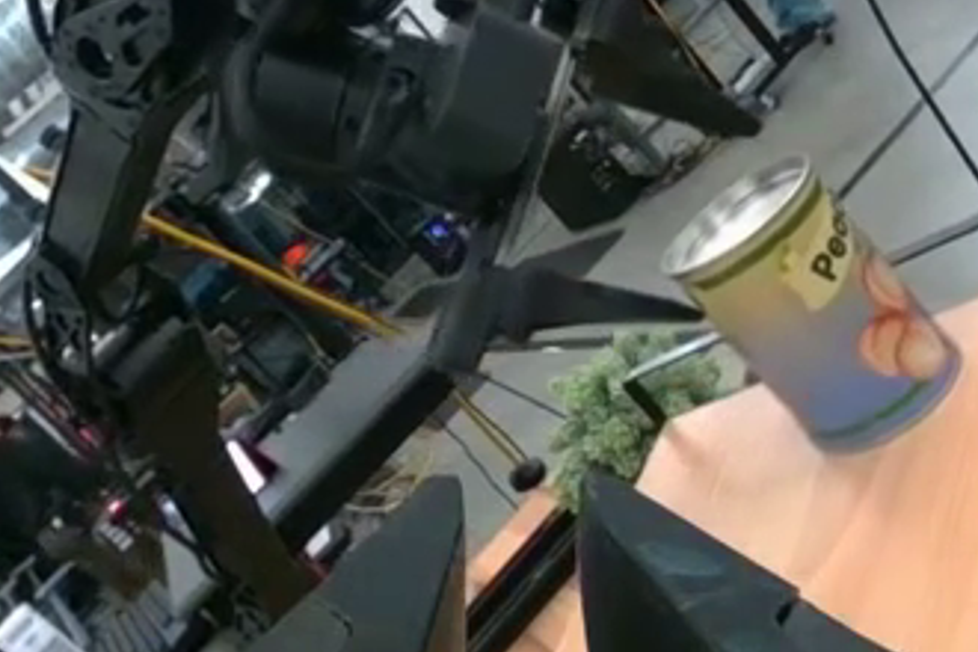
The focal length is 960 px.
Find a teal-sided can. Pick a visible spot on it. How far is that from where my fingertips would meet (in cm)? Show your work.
Where the fingertips would meet: pixel (533, 510), depth ~ 10.9 cm
Teal-sided can: pixel (807, 300), depth ~ 33.1 cm
Ahead = object depth - fingertip depth = 33.1 - 10.9 = 22.2 cm
Right of the fingertips ~ 11.6 cm
Down from the fingertips ~ -3.4 cm
Distance = sqrt(ahead**2 + right**2 + down**2) = sqrt(22.2**2 + 11.6**2 + (-3.4)**2) = 25.3 cm
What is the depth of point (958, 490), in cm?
31.7
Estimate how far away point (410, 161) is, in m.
0.361
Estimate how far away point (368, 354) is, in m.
1.387
